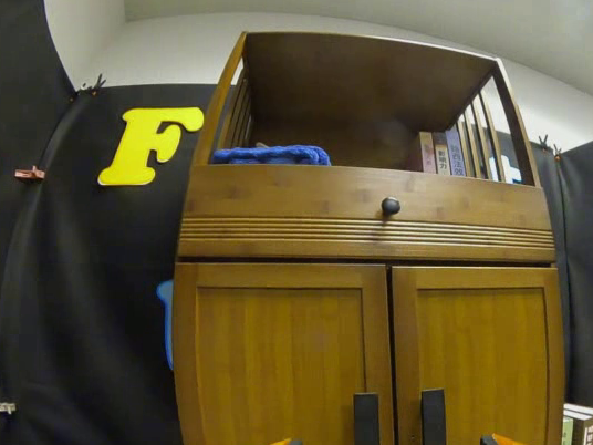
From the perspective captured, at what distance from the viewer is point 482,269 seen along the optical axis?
44.7 centimetres

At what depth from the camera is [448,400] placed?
381mm

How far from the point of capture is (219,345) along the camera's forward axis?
1.355ft

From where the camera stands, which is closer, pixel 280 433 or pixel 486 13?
pixel 280 433

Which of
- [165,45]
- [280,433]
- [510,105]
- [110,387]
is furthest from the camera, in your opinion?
[165,45]

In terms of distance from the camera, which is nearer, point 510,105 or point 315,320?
point 315,320

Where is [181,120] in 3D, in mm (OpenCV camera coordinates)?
(-379, -374, 1061)

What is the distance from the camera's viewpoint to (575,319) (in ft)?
3.28

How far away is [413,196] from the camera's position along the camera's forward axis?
0.49m

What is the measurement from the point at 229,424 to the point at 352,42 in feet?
2.81

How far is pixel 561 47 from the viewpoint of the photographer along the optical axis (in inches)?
61.40

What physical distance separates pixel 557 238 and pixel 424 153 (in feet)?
2.73

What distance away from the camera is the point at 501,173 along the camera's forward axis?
680 millimetres

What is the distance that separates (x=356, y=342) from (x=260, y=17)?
176.2 cm

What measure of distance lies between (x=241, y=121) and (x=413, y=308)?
618 mm

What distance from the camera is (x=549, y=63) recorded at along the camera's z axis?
173.3 centimetres

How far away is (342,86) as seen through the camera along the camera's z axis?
2.816ft

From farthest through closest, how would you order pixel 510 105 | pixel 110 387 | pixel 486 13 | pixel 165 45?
pixel 486 13 → pixel 165 45 → pixel 110 387 → pixel 510 105

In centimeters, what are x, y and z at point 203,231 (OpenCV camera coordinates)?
(-12.8, 1.1, 47.1)

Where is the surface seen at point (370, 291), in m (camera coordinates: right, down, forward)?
(0.093, 0.100, 0.438)

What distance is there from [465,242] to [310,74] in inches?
24.58

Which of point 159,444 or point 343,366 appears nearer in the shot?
point 343,366

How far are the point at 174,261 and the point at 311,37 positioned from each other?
69.4 cm
